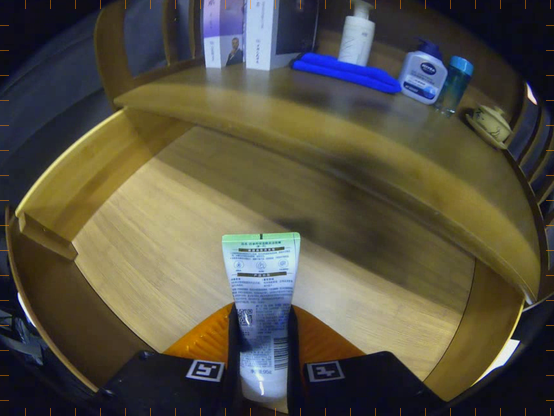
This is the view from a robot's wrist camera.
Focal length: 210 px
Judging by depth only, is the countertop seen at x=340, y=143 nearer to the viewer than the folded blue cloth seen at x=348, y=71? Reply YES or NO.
YES

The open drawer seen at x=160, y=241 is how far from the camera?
20 cm

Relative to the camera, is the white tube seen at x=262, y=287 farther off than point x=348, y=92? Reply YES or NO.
NO

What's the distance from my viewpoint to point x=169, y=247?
19 cm

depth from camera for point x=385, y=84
17 cm

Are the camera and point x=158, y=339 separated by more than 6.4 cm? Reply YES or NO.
YES

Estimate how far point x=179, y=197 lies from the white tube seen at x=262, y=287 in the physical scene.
17 cm

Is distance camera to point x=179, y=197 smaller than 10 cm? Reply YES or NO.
NO

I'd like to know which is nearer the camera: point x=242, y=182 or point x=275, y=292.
point x=275, y=292

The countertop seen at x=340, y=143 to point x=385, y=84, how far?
16 cm

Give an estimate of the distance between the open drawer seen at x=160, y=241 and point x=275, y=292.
15 cm

